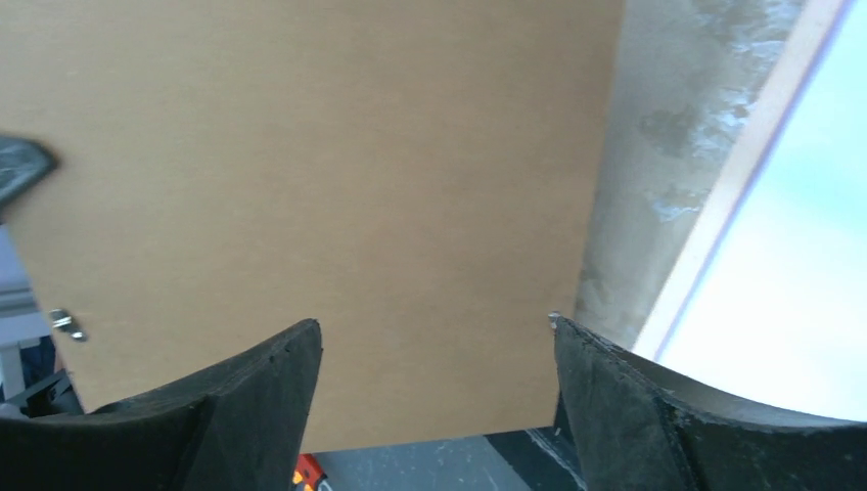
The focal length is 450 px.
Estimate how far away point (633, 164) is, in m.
0.31
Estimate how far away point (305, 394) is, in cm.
13.0
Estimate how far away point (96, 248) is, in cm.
22.2
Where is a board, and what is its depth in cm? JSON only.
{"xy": [329, 152], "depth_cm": 21.8}
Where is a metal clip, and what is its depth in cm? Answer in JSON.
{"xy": [64, 322], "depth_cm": 23.6}
